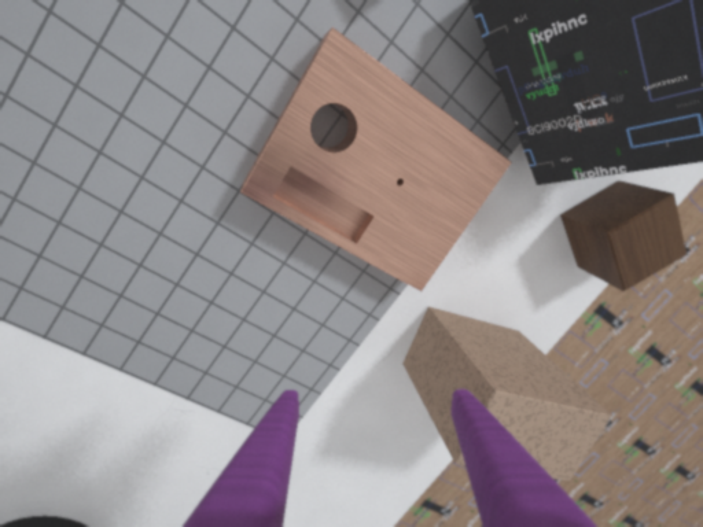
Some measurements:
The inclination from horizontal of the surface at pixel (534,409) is 0°.
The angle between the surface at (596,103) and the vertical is 34°.
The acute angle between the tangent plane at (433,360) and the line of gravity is 0°.
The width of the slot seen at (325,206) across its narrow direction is 1.9cm.
